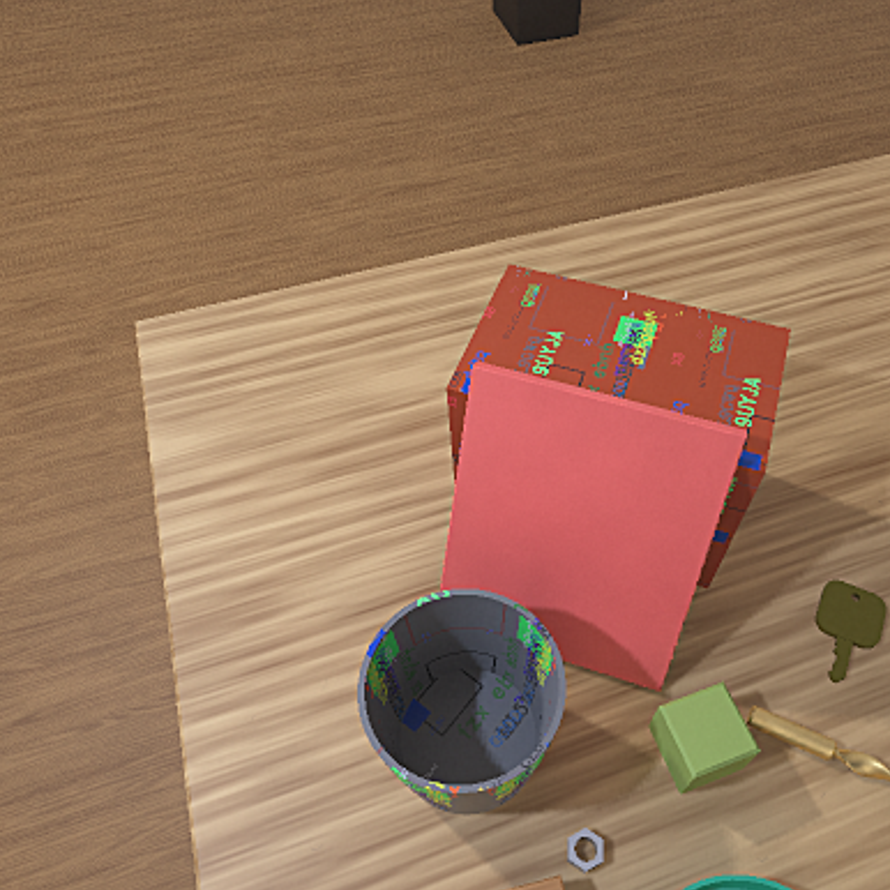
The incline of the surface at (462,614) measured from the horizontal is 86°.
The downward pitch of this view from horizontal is 53°.
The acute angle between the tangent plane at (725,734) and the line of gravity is 90°.
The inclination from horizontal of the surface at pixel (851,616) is 0°.
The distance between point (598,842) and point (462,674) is 8.5 cm.
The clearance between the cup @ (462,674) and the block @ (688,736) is 4.2 cm.
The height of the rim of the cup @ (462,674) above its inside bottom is 6.1 cm.
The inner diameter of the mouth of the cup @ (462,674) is 6.6 cm.
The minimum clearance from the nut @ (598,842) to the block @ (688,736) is 3.7 cm.
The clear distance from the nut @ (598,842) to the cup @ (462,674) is 2.4 cm.
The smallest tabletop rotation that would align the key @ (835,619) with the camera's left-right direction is 62°.
